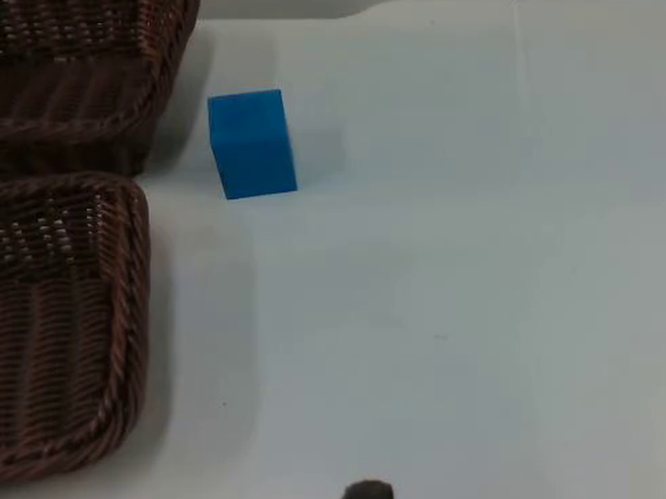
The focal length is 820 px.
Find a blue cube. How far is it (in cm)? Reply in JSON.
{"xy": [254, 144], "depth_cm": 53.0}
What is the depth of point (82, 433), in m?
0.379
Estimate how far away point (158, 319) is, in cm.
49.7
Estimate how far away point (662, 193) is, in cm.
56.2
